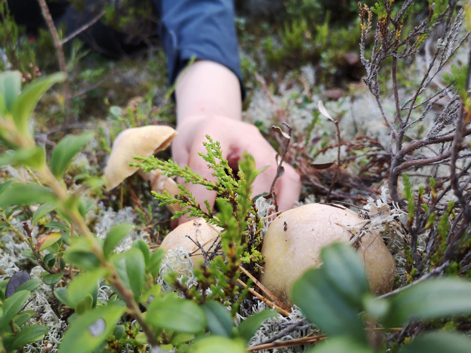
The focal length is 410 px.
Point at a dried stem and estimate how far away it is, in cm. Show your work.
Location: (338, 162)
Opposite edges: (328, 201), (338, 118)
Size in the image = sqrt((338 - 328)**2 + (201 - 118)**2) = 84 px
Real size ~ 5.9 cm
Distance = focal length * real size / size in the image = 410 * 5.9 / 84 = 28.8 cm
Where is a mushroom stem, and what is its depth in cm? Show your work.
Location: (166, 186)
Opposite edges: (155, 170), (180, 210)
Size in the image = sqrt((180 - 155)**2 + (210 - 170)**2) = 47 px
Real size ~ 3.9 cm
Distance = focal length * real size / size in the image = 410 * 3.9 / 47 = 34.0 cm
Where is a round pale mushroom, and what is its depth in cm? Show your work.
Location: (308, 244)
Opposite edges: (263, 246), (390, 252)
Size in the image = sqrt((390 - 263)**2 + (252 - 246)**2) = 127 px
Real size ~ 7.0 cm
Distance = focal length * real size / size in the image = 410 * 7.0 / 127 = 22.6 cm
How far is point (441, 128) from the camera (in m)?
0.226
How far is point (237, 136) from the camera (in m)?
0.353
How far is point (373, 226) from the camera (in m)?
0.224
